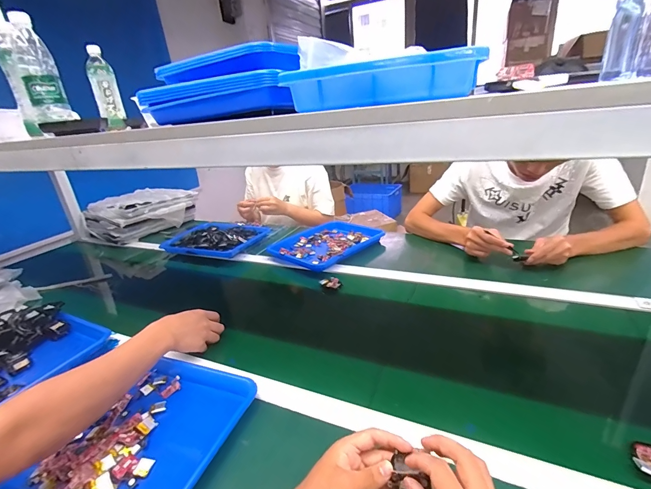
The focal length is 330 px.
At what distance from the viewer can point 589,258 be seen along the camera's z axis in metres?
0.85

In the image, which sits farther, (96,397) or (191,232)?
(191,232)

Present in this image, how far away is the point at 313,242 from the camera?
1047 millimetres

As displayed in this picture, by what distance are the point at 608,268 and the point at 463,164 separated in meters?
0.46

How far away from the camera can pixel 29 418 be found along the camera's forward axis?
375 mm

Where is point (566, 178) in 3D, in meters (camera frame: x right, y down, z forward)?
(0.662, -0.181, 0.901)

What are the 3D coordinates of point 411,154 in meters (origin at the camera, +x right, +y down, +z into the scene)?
(0.084, -0.088, 0.322)

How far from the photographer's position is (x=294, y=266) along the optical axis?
943 millimetres

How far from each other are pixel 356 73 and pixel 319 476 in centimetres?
42.4

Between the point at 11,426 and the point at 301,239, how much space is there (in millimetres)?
777

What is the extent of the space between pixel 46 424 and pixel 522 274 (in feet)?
3.13

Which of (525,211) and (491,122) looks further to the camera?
(525,211)

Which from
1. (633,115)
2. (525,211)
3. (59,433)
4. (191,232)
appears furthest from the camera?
(191,232)

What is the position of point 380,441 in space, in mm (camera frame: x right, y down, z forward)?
(60, 216, 361)

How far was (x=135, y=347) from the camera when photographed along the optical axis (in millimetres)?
506

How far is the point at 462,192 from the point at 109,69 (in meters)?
1.05

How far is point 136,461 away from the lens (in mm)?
434

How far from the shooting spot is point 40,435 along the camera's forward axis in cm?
37.8

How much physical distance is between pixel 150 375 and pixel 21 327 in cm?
35.6

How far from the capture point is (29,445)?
0.37 m

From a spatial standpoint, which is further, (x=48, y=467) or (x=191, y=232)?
(x=191, y=232)

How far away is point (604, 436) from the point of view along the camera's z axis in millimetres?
407

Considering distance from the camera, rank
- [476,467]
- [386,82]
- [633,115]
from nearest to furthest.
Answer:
[633,115], [476,467], [386,82]
